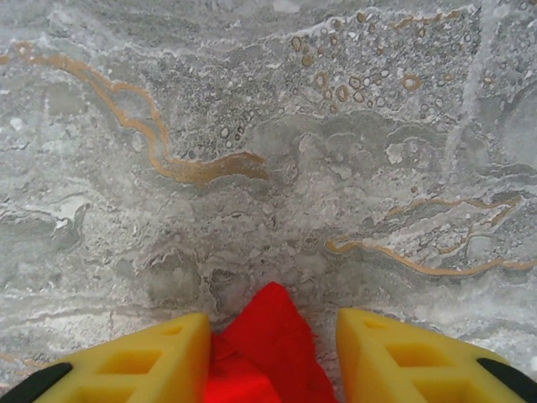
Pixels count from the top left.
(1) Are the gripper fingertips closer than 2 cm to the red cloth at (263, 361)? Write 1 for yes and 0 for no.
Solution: 1
